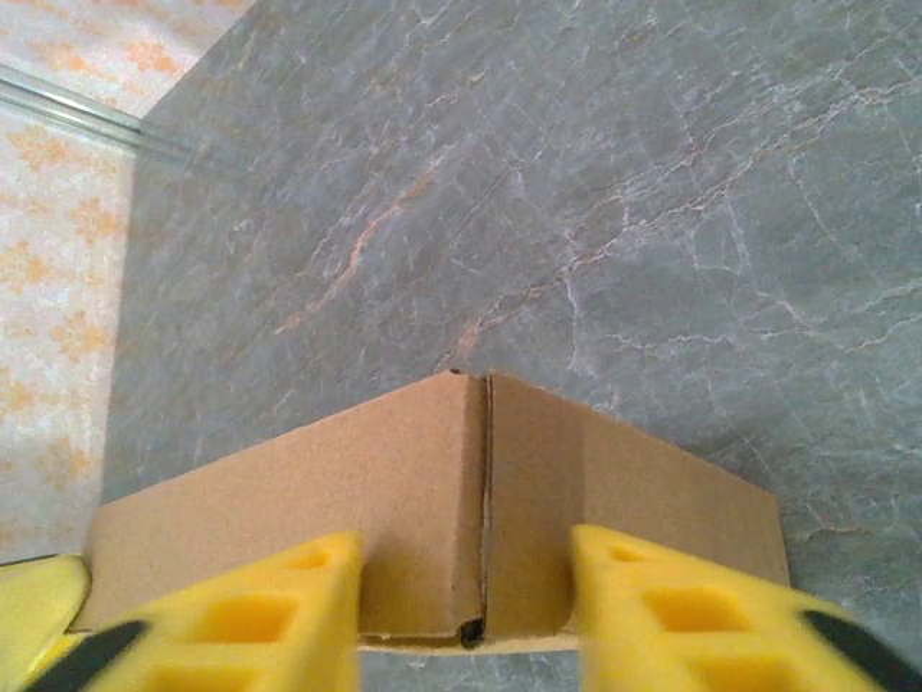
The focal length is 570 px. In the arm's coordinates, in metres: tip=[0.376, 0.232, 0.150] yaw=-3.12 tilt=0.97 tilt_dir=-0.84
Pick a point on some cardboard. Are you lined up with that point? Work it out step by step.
Cardboard: at (466, 476)
Going straight down, the gripper lands at: (469, 553)
Gap right in the picture ≈ 0.006 m
Gap up in the picture ≈ 0.013 m
Picture right, in the arm's axes = (cos(yaw), sin(yaw)) = (cos(-3.12), sin(-3.12)) = (-1.000, -0.022)
Picture up, in the arm's axes = (-sin(yaw), cos(yaw)) = (0.022, -1.000)
Move = gap right × picture right + gap up × picture up = 0.006 × (-1.000, -0.022) + 0.013 × (0.022, -1.000) = (-0.006, -0.013) m
Target = tip + move = (0.376, 0.232) + (-0.006, -0.013) = (0.370, 0.219) m
Distance to move = √((-0.006)² + (-0.013)²) = 0.014 m
Lined up (within 0.02 m)? 0.014 < 0.02, so yes
